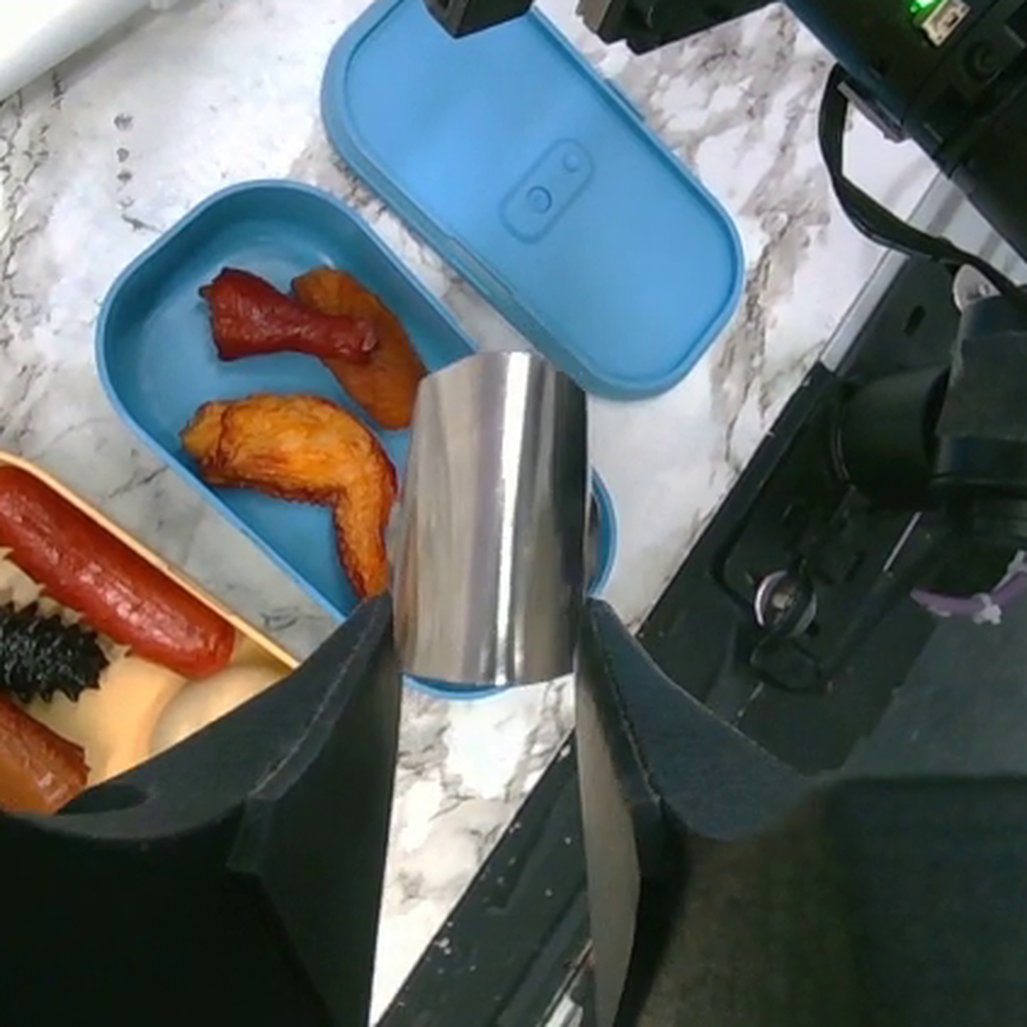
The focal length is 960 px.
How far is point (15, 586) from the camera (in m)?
0.31
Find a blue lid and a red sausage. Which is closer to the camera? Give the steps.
Blue lid: at (489, 134), depth ≈ 37.0 cm
Red sausage: at (78, 562), depth ≈ 30.0 cm
Compare the depths: 30.0 < 37.0
Answer: red sausage
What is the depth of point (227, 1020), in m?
0.06
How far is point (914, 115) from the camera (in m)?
0.16
